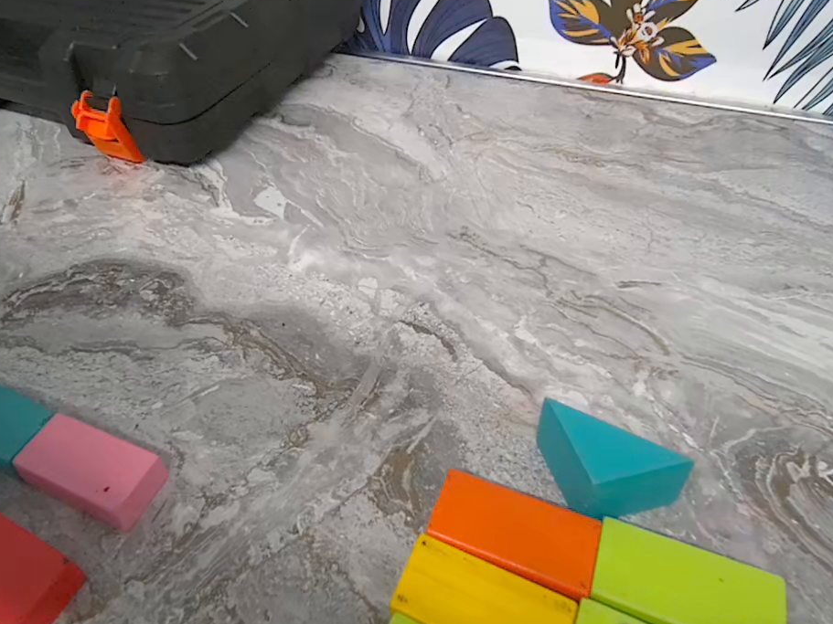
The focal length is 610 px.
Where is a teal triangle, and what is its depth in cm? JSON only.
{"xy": [612, 461], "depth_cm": 23.2}
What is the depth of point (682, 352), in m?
0.304
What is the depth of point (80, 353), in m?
0.330
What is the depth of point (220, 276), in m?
0.368
